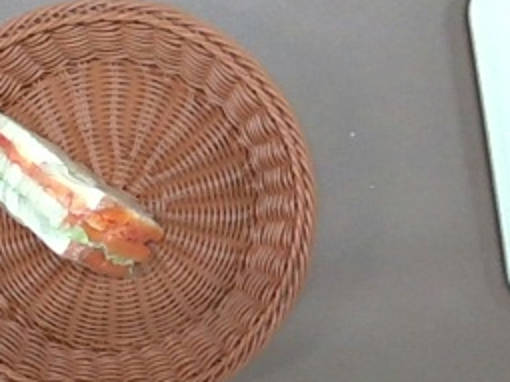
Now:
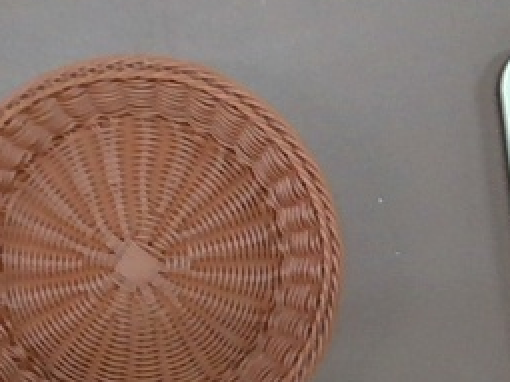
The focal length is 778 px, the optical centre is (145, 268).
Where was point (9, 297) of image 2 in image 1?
out of view
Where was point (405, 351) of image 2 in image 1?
[382, 282]
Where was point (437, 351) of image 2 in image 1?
[414, 281]
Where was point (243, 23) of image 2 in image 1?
out of view
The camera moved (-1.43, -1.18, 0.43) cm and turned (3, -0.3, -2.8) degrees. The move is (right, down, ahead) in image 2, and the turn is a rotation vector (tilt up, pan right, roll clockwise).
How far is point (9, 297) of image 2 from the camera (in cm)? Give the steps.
Match in image 1: out of view, so can't triangulate
Depth by eye ≈ 58.7 cm
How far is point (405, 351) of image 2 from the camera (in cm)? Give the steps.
Match in image 1: (382, 282)
Lens distortion: small
With the camera's turn undone = (382, 282) rotated by (-3, 0.3, 2.8) degrees = (385, 335)
Disparity in x = 385 - 405 = -20 px
Pixels from centre = 385 - 145 = 240 px
Depth = (focal length · move right - pixels from centre · move ahead) / disparity = (778 · (-1.43) - 240 · 0.43) / (-20) = (-1112.54 - 103.2) / (-20) = -1215.74 / (-20) = 60.8 cm
